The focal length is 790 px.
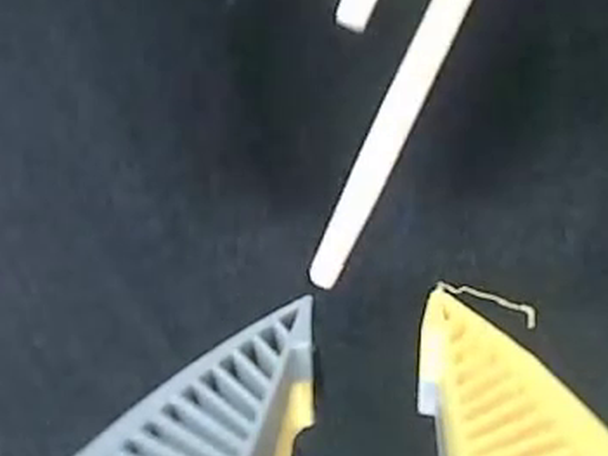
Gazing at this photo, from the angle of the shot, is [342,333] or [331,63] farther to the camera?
[342,333]

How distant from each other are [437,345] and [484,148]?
42mm

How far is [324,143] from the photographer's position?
0.14m

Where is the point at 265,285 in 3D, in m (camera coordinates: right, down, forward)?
(-0.007, 0.011, 0.151)

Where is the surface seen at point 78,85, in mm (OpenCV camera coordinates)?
(-37, -23, 131)

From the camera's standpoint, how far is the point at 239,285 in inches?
5.94

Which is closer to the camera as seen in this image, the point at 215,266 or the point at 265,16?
the point at 265,16

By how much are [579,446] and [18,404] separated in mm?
110

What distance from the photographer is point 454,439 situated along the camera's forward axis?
0.10 metres

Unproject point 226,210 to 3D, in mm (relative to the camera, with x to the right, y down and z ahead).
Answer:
(-14, -3, 144)

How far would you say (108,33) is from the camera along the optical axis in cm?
12.7

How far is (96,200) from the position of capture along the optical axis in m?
0.14

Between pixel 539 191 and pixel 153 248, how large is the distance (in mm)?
72

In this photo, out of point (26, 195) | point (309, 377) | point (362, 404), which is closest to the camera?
point (309, 377)

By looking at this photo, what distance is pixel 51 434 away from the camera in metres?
0.16

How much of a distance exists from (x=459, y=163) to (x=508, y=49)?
0.02m

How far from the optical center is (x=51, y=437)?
0.16 m

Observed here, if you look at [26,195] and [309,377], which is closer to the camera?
[309,377]

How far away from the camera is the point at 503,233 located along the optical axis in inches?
5.89

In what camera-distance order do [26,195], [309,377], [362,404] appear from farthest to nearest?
[362,404] → [26,195] → [309,377]

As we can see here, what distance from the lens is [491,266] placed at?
0.15 meters
